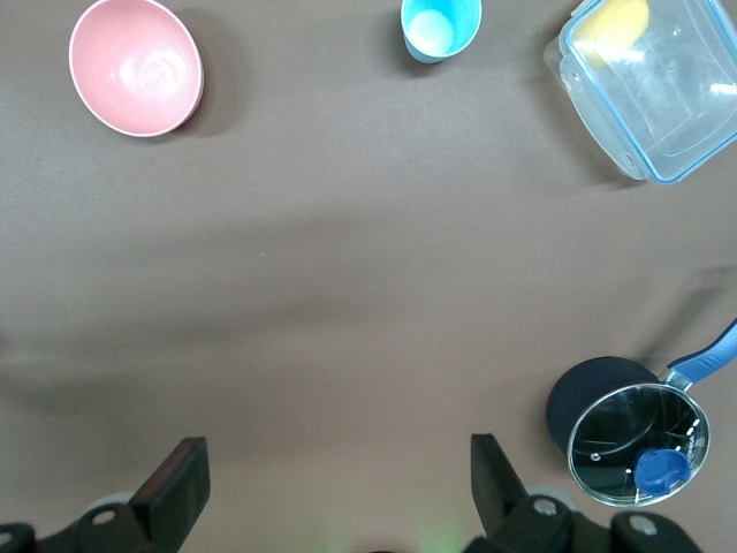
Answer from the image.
Q1. For the container at (x=651, y=82) and the black pot at (x=609, y=427), whose distance to the camera is larger?
A1. The black pot.

Q2. Based on this photo, what's the distance between the black pot at (x=609, y=427) and the pink bowl at (x=137, y=68)?
A2. 74.5 cm.

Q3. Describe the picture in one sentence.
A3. Open black gripper fingers are seen over a grey-brown surface with a pink bowl, a light blue cup, a clear container with something yellow inside, and a dark pot with a glass lid and blue handle.

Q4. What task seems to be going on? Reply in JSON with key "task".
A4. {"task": "probably picking up or moving kitchen items on a flat surface; the exact goal is unclear"}

Q5. Can you tell how far the pink bowl at (x=137, y=68) is from the camera?
A5. 49.7 cm.

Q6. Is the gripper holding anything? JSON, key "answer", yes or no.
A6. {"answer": "no"}

